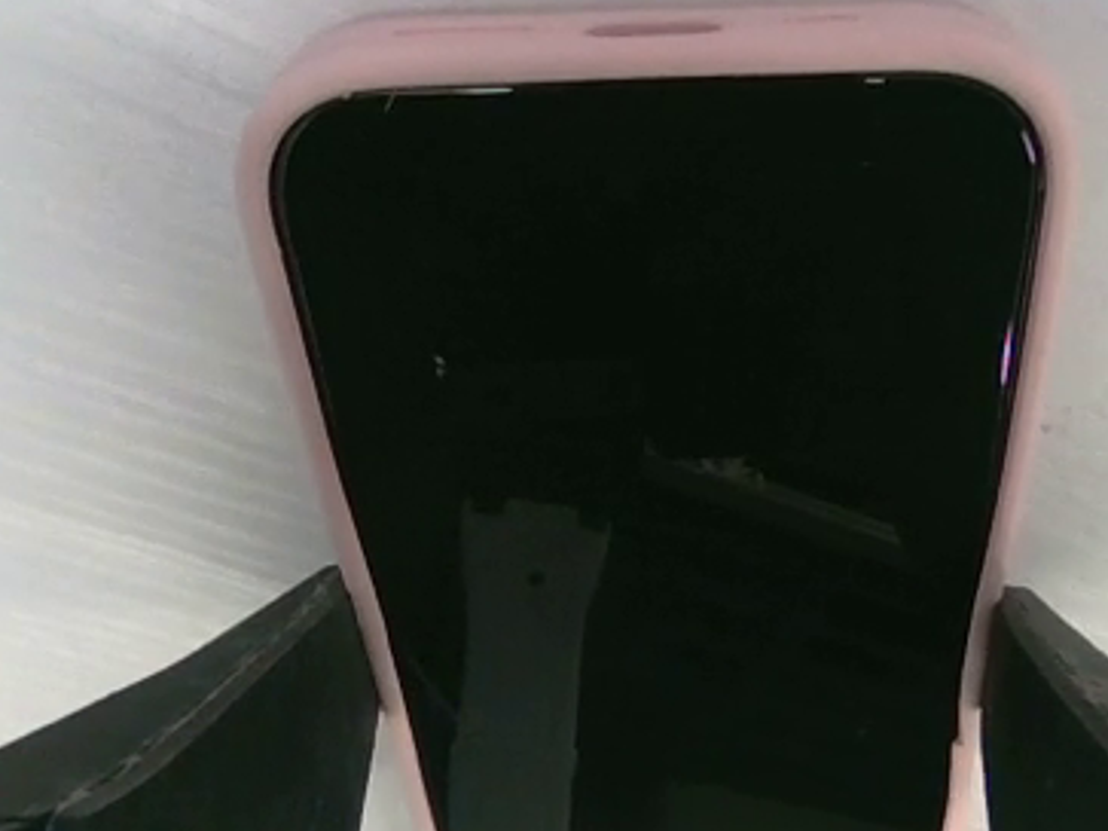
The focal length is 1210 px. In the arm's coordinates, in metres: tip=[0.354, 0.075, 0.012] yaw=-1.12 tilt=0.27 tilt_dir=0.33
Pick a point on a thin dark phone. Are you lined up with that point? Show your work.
Thin dark phone: pixel (657, 346)
Where the gripper would land: (682, 607)
Gap right in the picture ≈ -0.001 m
Gap up in the picture ≈ 0.042 m
Picture right, in the arm's axes = (cos(yaw), sin(yaw)) = (cos(-1.12), sin(-1.12)) = (0.436, -0.900)
Picture up, in the arm's axes = (-sin(yaw), cos(yaw)) = (0.900, 0.436)
Move = gap right × picture right + gap up × picture up = -0.001 × (0.436, -0.900) + 0.042 × (0.900, 0.436) = (0.037, 0.019) m
New position = tip + move = (0.354, 0.075) + (0.037, 0.019) = (0.391, 0.094) m
Length of the move = √(0.037² + 0.019²) = 0.042 m
Lined up (within 0.02 m)? 0.042 ≥ 0.02, so no
